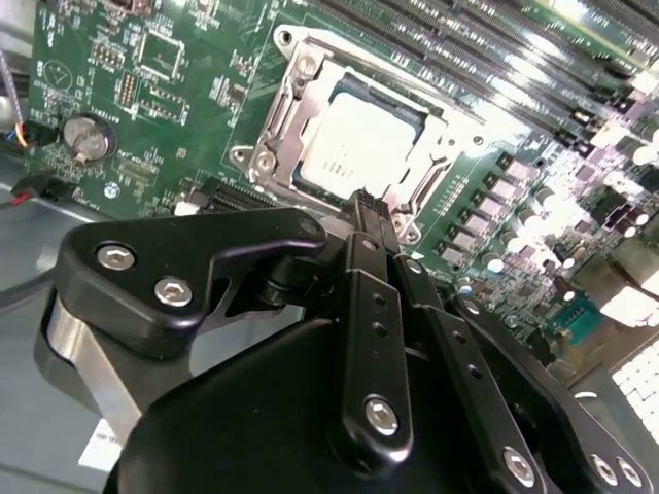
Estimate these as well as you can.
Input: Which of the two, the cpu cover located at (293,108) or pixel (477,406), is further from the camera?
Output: the cpu cover located at (293,108)
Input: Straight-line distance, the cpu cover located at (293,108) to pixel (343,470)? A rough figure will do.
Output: approx. 15 centimeters
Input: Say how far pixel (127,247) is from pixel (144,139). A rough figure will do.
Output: approx. 13 centimeters
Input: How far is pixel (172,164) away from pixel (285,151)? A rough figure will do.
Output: approx. 6 centimeters
